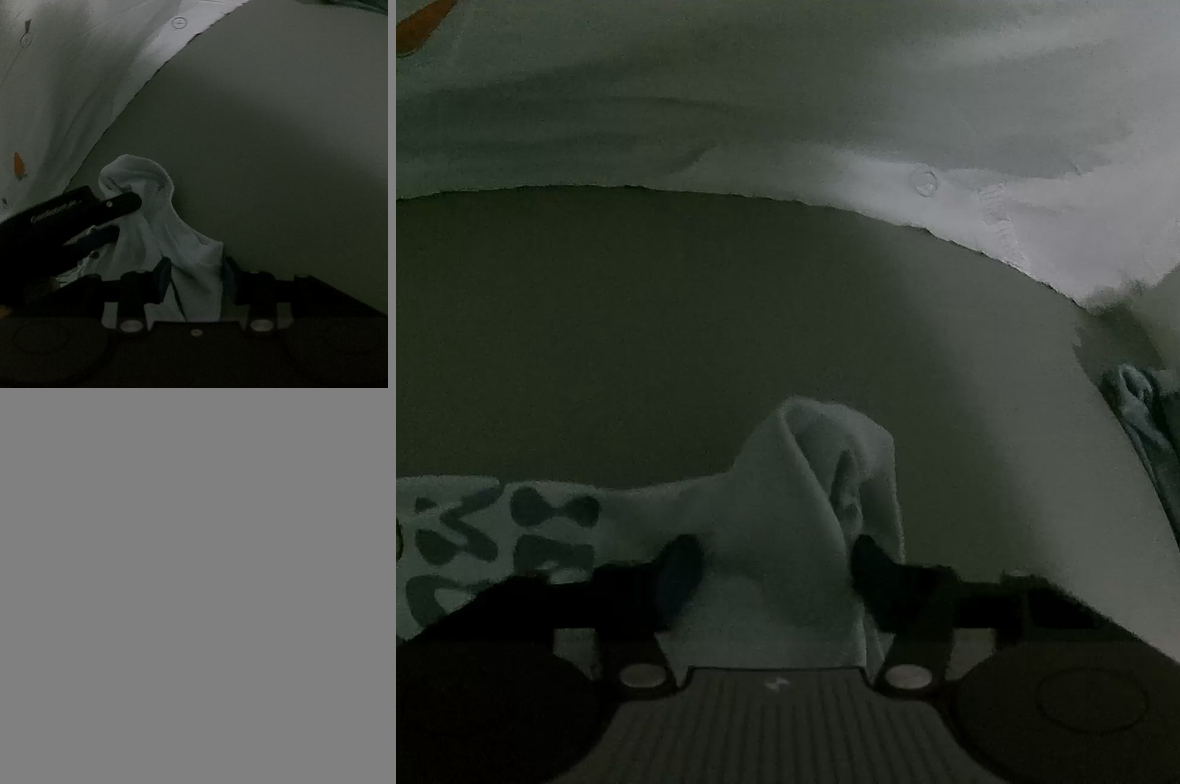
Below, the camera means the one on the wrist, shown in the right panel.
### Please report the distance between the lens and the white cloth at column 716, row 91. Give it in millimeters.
268

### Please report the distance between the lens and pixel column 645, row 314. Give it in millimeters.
227

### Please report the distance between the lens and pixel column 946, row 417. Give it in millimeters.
260

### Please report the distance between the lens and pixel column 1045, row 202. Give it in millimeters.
391

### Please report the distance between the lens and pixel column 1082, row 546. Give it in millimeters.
241

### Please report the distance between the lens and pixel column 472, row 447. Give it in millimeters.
155

